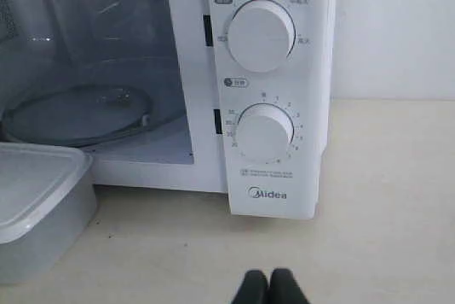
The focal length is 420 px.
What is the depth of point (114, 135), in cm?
46.6
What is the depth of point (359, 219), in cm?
40.8
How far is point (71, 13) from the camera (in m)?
0.541
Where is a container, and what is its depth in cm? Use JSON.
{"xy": [38, 196], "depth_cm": 35.2}
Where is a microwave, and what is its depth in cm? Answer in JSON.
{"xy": [273, 85], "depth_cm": 31.2}
